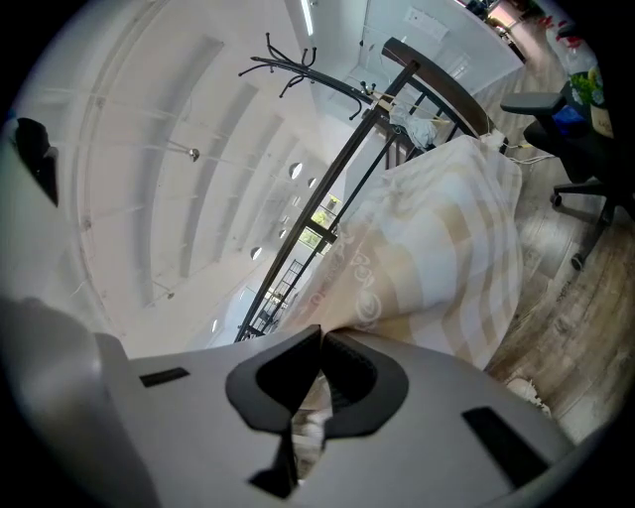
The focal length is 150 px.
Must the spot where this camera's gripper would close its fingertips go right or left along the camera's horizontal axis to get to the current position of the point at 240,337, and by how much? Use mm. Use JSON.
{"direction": "left", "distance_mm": 916}

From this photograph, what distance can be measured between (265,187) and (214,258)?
300.4 cm

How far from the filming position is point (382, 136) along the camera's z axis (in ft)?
6.40

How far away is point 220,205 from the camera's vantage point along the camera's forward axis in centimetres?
365.0

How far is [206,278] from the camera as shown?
3.99m

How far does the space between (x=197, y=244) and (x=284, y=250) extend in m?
3.99

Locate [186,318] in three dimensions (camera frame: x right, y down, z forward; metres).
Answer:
(-3.978, 1.976, 3.338)

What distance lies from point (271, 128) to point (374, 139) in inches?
121.05

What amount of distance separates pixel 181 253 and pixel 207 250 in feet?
3.12

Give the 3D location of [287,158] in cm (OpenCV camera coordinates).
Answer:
(-115.3, -327.8, 465.6)

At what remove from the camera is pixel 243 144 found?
9.896ft

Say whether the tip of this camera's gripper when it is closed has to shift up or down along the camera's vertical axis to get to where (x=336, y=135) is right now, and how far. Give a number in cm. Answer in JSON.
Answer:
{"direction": "up", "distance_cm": 304.0}

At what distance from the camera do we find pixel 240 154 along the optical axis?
314.2cm

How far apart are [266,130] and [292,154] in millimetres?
1350

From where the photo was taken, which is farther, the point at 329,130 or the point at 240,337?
the point at 329,130

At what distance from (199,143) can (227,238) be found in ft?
10.19

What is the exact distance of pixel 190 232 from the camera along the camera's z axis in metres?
3.08

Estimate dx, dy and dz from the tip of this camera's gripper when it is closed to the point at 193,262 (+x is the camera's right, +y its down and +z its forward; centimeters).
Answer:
(-372.0, 24.4, 354.4)

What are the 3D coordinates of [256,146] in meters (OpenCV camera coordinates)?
(-1.736, -2.884, 3.396)

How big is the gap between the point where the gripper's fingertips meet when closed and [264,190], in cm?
561.9

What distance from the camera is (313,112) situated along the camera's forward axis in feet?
8.94

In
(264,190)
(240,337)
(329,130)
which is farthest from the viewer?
(264,190)

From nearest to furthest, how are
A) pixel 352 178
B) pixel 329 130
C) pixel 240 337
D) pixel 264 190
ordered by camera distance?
pixel 240 337 < pixel 352 178 < pixel 329 130 < pixel 264 190

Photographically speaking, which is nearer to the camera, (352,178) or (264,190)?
(352,178)

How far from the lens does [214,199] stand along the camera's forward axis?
3.34m

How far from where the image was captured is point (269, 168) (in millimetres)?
4358
